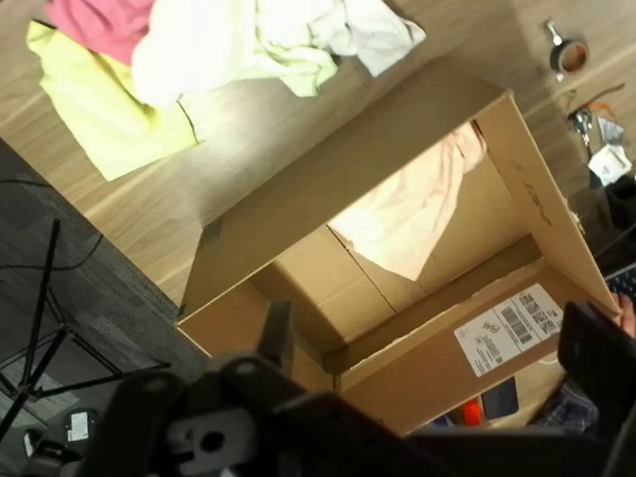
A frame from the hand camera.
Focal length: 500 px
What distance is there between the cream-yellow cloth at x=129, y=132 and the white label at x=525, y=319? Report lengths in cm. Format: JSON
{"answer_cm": 64.6}
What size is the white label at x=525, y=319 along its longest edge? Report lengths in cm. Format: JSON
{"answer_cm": 15.4}
